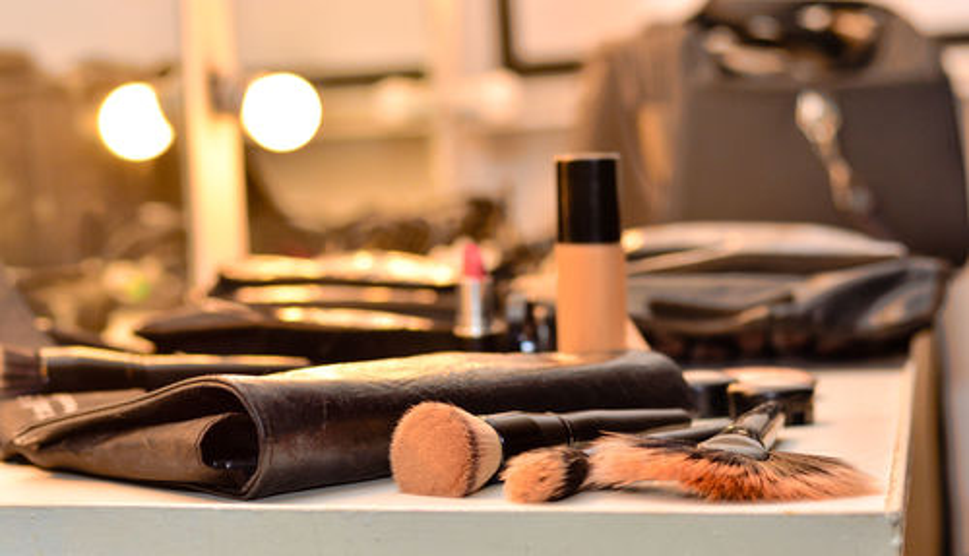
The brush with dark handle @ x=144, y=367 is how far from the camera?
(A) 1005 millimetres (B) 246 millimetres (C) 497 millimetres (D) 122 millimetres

(A) 1005 millimetres

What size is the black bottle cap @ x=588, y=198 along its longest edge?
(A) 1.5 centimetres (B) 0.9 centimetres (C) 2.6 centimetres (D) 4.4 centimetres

(D) 4.4 centimetres

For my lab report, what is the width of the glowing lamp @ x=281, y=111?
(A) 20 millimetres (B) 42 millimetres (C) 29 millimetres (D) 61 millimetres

(D) 61 millimetres

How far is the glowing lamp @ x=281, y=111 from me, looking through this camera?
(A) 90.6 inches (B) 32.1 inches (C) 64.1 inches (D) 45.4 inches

(C) 64.1 inches

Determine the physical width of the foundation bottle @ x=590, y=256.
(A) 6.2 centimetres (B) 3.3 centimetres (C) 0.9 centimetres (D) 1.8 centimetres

(B) 3.3 centimetres

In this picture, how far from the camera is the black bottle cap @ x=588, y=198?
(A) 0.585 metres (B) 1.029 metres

(B) 1.029 metres

